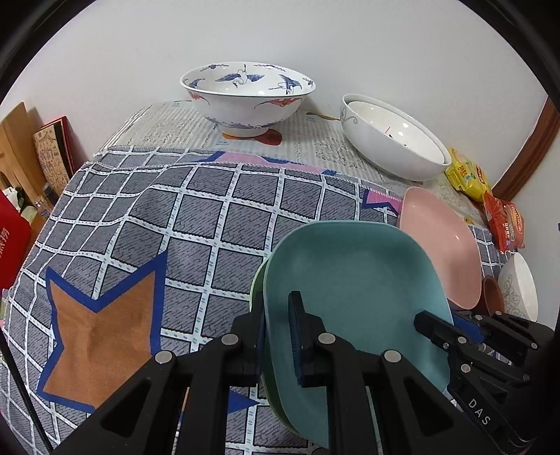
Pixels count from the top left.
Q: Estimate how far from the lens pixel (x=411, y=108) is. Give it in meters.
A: roughly 0.306 meters
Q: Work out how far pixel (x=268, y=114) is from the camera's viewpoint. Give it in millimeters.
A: roughly 214 millimeters
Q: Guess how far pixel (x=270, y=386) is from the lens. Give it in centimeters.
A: roughly 9.3 centimeters
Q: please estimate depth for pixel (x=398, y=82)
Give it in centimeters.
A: roughly 26.8 centimeters
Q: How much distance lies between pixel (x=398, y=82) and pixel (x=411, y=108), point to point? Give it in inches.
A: roughly 2.6 inches
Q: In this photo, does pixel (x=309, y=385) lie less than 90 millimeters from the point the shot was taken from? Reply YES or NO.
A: YES
